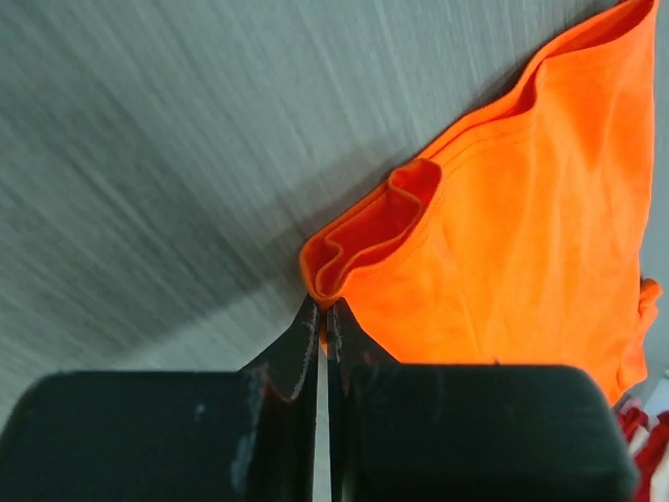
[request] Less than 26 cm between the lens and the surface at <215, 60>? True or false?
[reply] true
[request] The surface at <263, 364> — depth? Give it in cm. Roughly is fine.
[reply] 8 cm
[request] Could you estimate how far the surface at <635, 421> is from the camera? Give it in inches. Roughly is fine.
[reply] 24 in
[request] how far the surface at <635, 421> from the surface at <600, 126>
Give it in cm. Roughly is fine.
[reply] 56 cm
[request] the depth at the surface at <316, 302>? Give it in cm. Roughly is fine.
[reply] 13 cm
